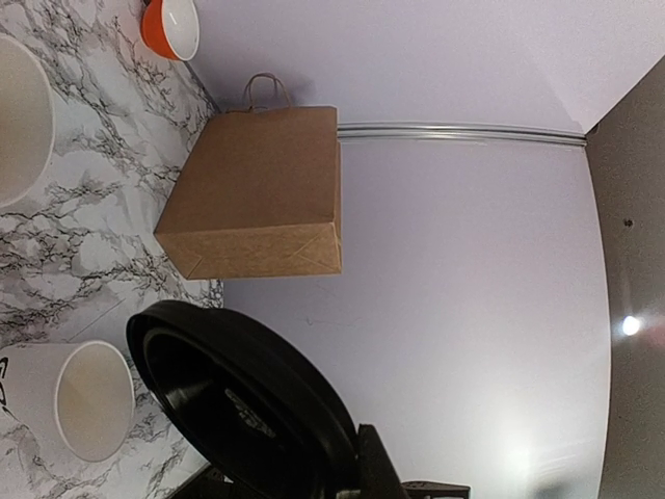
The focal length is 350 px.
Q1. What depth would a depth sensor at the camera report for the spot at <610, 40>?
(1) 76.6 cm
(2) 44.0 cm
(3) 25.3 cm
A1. 2

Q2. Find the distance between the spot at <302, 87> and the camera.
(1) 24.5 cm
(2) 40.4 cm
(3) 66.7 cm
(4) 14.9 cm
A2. 3

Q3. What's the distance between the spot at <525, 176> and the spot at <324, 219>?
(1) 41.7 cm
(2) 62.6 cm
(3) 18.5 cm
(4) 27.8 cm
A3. 2

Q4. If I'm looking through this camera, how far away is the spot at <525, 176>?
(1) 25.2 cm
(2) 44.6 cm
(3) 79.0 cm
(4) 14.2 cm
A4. 3

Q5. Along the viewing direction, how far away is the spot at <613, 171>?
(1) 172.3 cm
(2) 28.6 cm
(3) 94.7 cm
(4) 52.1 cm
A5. 1

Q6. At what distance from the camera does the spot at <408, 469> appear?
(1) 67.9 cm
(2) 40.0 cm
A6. 1

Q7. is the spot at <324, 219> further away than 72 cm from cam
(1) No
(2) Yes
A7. 1

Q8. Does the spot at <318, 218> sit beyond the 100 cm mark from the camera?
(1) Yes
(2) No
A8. 2

